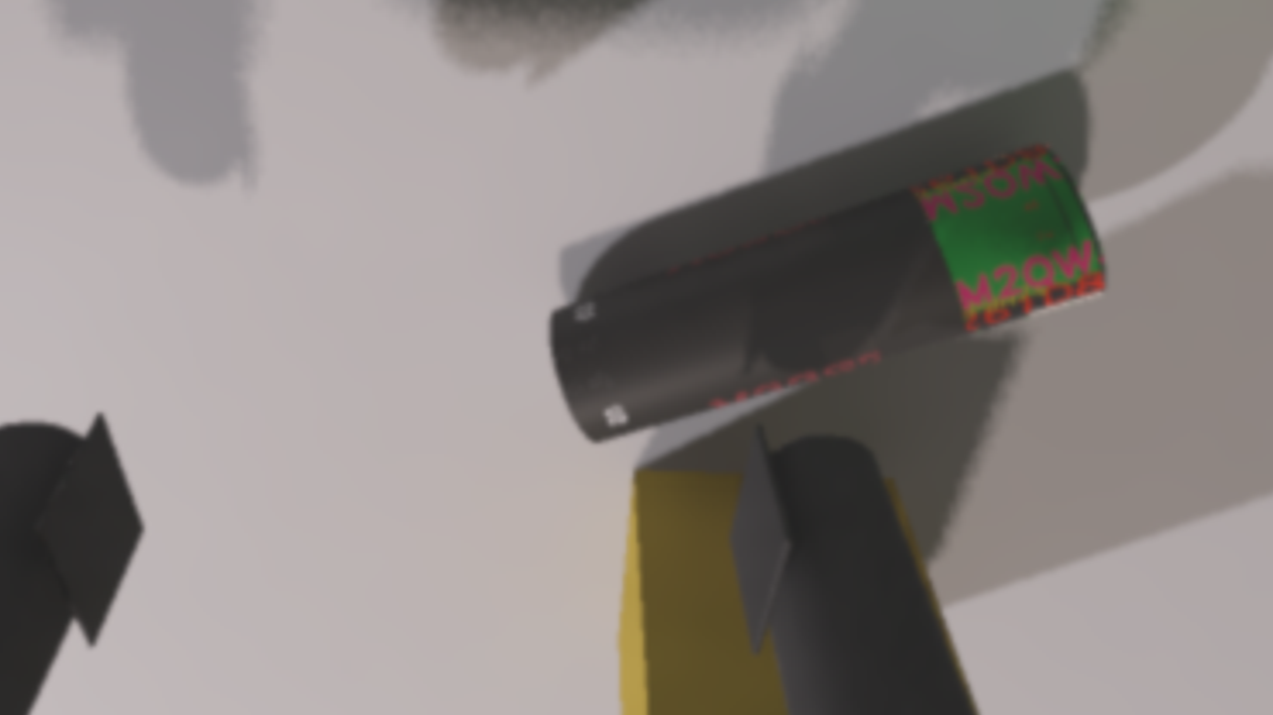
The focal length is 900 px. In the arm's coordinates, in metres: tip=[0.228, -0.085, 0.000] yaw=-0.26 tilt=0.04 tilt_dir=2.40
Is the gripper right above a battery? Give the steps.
Battery: at (830, 297)
Where the gripper would land: (473, 268)
Offset right in the picture ≈ 0.048 m
Offset up in the picture ≈ 0.013 m, after correcting for the viewing angle (in raw pixels, the point is below the landing spot)
Picture right, in the arm's axes = (cos(yaw), sin(yaw)) = (cos(-0.26), sin(-0.26)) = (0.966, -0.257)
Picture up, in the arm's axes = (-sin(yaw), cos(yaw)) = (0.257, 0.966)
Move = offset right × picture right + offset up × picture up = 0.048 × (0.966, -0.257) + 0.013 × (0.257, 0.966) = (0.050, 0.000) m
Target = tip + move = (0.228, -0.085) + (0.050, 0.000) = (0.278, -0.085) m
Distance to move = √(0.050² + 0.000²) = 0.050 m
Lined up (within 0.02 m)? 0.050 ≥ 0.02, so no
